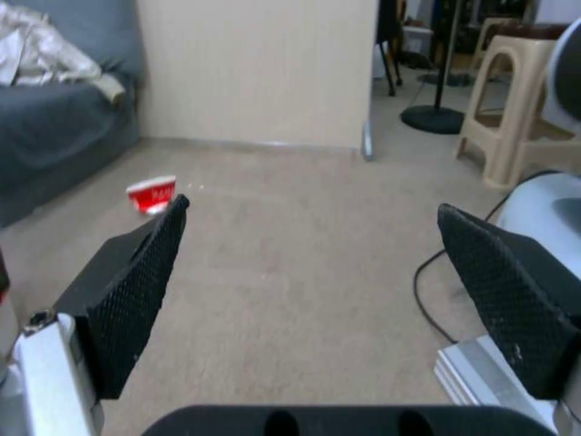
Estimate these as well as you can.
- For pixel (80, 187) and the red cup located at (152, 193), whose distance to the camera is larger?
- Pixel (80, 187).
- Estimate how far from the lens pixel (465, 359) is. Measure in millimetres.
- 513 mm.
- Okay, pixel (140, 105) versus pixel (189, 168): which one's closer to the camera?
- Pixel (189, 168).
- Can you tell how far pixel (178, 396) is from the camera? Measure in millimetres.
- 525 mm.
